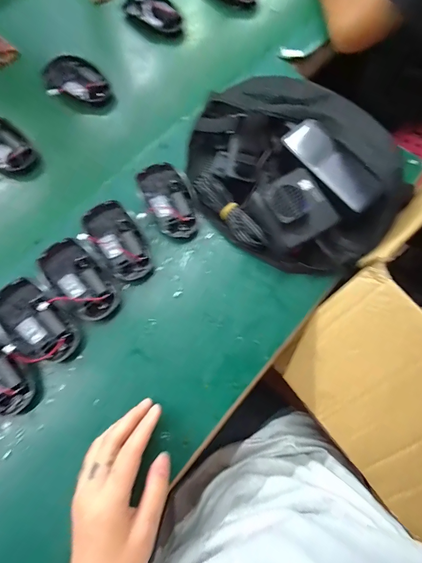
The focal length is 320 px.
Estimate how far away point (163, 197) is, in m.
0.381
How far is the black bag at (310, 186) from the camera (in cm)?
38.9
